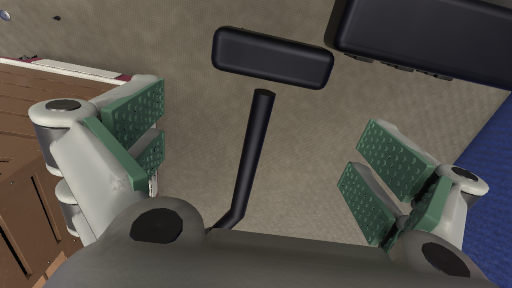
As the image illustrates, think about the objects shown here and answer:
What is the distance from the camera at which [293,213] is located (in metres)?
1.364

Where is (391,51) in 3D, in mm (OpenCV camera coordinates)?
(97, -66, 156)

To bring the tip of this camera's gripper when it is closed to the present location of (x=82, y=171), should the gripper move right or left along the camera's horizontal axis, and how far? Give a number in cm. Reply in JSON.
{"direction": "left", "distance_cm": 4.6}

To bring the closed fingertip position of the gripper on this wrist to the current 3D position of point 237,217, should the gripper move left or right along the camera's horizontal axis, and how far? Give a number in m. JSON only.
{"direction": "left", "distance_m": 0.024}

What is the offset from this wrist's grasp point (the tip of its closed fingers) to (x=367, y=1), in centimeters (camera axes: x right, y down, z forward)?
(6.8, -8.9, 1.2)

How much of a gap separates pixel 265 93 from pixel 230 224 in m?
0.150

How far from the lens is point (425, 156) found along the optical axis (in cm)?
9.2

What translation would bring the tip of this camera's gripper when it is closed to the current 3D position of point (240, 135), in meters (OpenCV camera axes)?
(-0.081, -0.039, 0.950)

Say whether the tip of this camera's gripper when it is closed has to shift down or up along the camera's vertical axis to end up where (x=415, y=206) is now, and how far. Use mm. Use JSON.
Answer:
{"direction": "down", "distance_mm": 27}

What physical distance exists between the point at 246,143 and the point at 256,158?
0.017 meters

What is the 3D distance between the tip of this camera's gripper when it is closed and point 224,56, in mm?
67

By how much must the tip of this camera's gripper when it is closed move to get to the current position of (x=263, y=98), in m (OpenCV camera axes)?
(0.002, -0.032, 0.040)

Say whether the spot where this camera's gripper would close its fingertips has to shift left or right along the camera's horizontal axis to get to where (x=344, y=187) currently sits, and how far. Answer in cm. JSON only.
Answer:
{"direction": "right", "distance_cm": 5.1}

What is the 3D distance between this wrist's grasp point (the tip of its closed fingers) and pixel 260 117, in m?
0.051

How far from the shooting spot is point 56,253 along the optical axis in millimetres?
499

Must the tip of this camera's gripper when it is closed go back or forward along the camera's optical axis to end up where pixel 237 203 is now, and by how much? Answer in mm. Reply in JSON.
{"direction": "forward", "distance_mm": 97}

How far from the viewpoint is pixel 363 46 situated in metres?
0.154

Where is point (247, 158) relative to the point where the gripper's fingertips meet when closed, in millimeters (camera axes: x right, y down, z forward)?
(-12, 16, 68)

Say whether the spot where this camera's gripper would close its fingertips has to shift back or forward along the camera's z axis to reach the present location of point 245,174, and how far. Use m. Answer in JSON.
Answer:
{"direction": "forward", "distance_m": 0.077}
